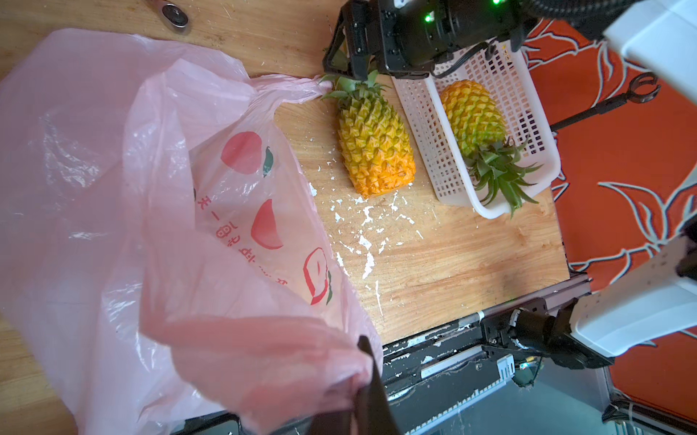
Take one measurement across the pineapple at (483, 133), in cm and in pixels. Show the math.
Physical size: about 21.2 cm
Endpoints: (456, 82), (521, 203)
Apparent size = sqrt((521 - 456)^2 + (203 - 82)^2) = 137 px
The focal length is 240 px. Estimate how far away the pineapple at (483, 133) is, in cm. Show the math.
Depth = focal length * physical size / apparent size = 240 * 21.2 / 137 = 37.1 cm
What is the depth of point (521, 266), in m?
0.53
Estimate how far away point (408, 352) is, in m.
0.39
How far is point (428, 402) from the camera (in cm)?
38.5
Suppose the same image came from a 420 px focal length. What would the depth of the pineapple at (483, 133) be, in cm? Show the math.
Depth = focal length * physical size / apparent size = 420 * 21.2 / 137 = 65.0 cm
